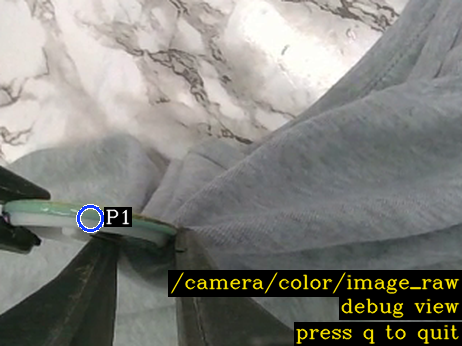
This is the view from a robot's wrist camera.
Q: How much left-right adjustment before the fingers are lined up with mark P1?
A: left: 1.2 cm
